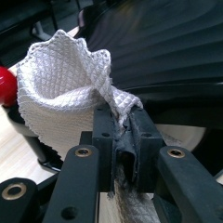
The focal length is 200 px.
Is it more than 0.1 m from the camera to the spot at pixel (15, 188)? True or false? False
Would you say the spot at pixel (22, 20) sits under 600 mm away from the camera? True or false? False
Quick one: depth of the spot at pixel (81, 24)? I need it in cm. 28.3 cm
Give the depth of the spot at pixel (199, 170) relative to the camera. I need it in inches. 2.5 in
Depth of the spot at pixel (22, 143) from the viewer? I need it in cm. 28.9 cm
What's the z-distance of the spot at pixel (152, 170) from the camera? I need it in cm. 7.9 cm
